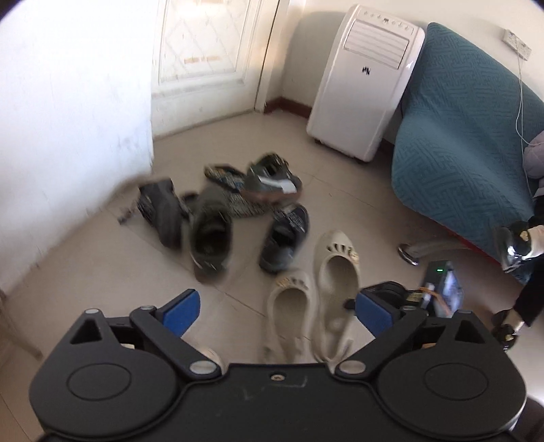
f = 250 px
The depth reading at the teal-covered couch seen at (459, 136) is 784 mm.
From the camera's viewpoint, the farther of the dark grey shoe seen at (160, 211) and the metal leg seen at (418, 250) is the metal leg.
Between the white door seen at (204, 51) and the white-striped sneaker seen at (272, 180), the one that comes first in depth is the white-striped sneaker.
